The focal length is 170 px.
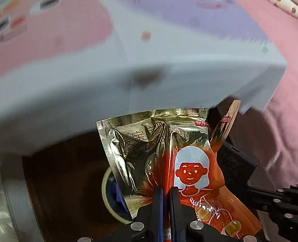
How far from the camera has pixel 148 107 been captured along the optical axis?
255 mm

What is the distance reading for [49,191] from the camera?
0.65 metres

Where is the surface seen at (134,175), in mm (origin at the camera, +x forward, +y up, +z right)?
(126, -40, -12)

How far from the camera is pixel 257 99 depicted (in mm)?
362

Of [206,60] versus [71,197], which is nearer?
[206,60]

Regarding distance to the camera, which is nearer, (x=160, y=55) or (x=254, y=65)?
(x=160, y=55)

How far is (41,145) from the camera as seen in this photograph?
0.760ft

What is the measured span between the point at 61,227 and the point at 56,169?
266mm

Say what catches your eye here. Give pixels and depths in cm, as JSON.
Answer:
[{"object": "gold-and-red foil pouch", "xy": [185, 171], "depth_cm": 13.3}]

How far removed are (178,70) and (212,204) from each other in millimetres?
152

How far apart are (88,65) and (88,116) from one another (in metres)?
0.08

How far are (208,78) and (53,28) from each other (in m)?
0.23

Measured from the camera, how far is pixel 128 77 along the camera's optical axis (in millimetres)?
184

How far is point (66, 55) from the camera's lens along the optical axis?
16.7cm

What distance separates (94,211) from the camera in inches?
25.81

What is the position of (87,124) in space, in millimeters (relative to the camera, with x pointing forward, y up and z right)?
(236, -3, -88)

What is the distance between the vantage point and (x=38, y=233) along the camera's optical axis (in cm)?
50.0

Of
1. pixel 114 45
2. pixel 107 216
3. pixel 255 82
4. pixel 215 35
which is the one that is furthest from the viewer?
pixel 107 216
